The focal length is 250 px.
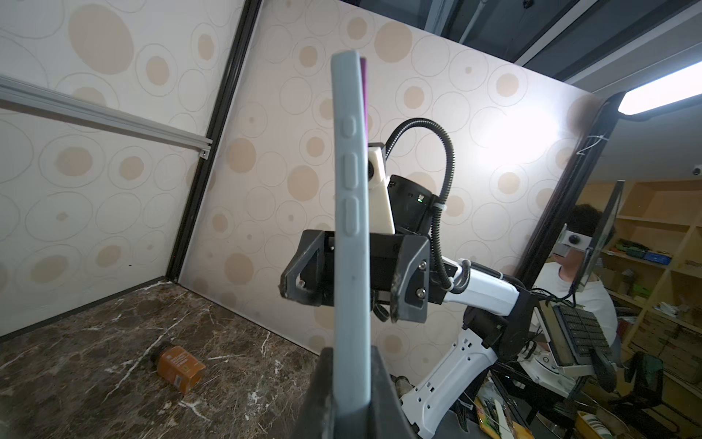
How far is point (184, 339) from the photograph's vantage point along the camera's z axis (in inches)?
23.86

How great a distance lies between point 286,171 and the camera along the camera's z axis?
2.579 feet

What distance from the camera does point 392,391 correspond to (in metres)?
0.070

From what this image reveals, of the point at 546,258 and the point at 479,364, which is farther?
the point at 546,258

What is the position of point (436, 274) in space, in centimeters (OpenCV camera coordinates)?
(11.6, 6.8, 32.3)

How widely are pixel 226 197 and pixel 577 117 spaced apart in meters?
1.048

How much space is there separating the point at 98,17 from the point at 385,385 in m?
0.710

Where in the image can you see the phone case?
(351, 228)

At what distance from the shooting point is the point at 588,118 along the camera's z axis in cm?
65.4

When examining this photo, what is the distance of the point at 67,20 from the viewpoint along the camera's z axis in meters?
0.409

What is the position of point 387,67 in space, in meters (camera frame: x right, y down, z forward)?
(0.117, -0.416, 0.718)

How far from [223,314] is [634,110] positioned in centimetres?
115.6

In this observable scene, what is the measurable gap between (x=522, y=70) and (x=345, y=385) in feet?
2.854

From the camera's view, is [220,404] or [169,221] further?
[169,221]

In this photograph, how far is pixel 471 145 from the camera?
0.703 metres

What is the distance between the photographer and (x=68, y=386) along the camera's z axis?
426mm

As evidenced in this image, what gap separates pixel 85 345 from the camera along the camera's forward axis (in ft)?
1.641

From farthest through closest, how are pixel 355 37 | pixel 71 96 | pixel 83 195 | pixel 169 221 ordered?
pixel 169 221 → pixel 355 37 → pixel 83 195 → pixel 71 96
